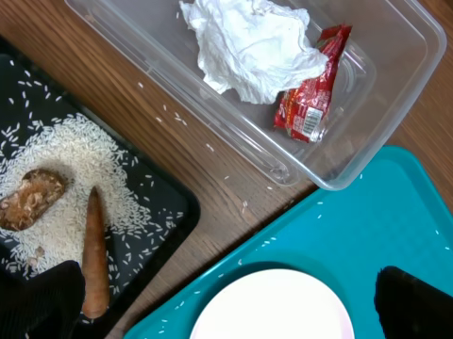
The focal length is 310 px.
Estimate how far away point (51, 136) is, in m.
0.304
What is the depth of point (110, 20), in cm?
31.4
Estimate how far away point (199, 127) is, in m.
0.335
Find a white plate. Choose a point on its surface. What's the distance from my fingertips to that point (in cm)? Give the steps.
Where the fingertips would meet: at (228, 278), depth ≈ 9.5 cm
White plate: at (279, 305), depth ≈ 34.0 cm
Forward = object depth − fingertip depth = 34.0 − 9.5 = 24.5 cm
Right of the fingertips ≈ 5.4 cm
Down from the fingertips ≈ 11.7 cm
Distance = √(forward² + right² + down²) = √(24.5² + 5.4² + 11.7²) = 27.7 cm
